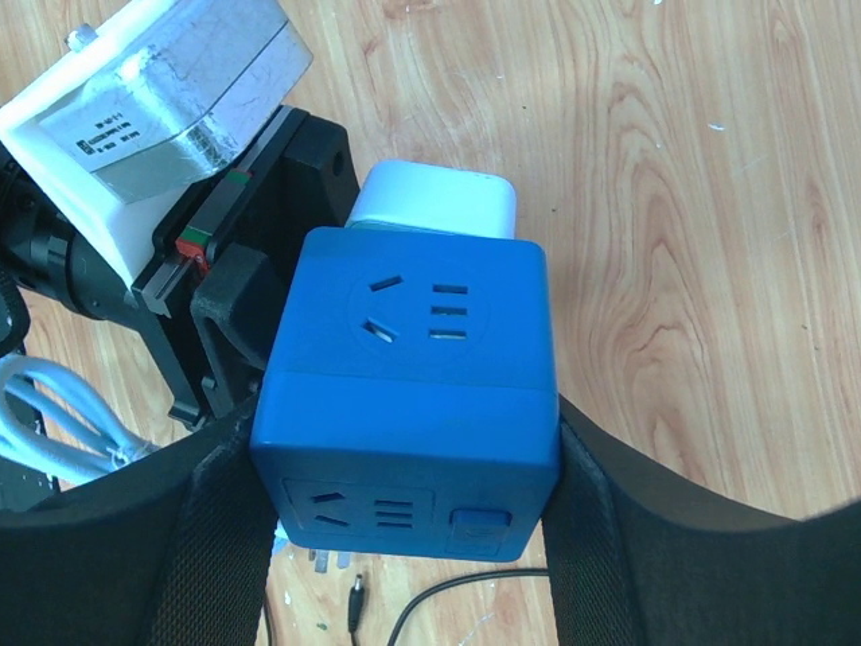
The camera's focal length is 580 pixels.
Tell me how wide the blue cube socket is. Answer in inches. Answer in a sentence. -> The blue cube socket has a width of 2.2 inches.
